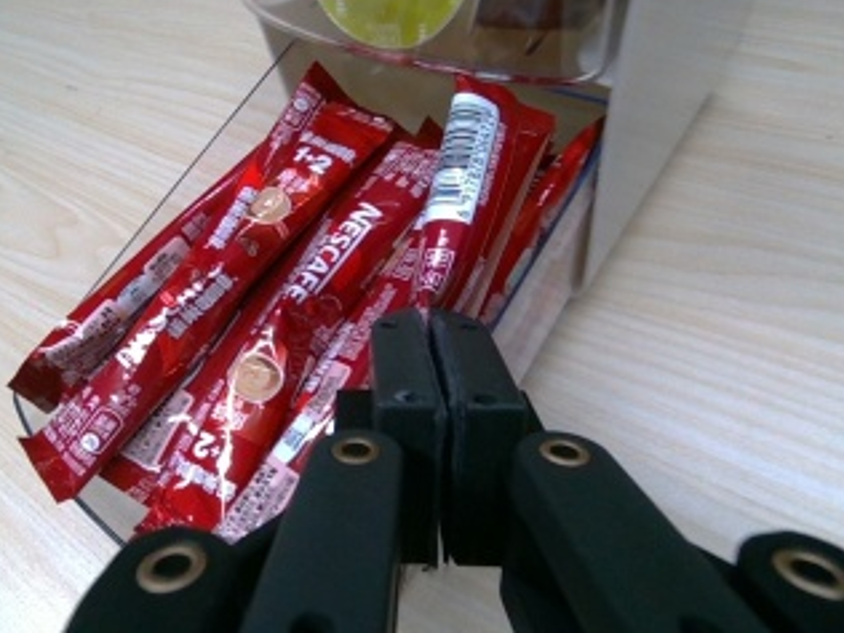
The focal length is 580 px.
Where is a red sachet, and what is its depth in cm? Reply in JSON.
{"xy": [73, 351], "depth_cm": 17.5}
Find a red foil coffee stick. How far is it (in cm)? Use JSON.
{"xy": [281, 198], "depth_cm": 18.0}
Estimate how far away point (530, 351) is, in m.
0.187
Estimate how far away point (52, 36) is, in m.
0.442
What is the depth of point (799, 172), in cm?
23.7
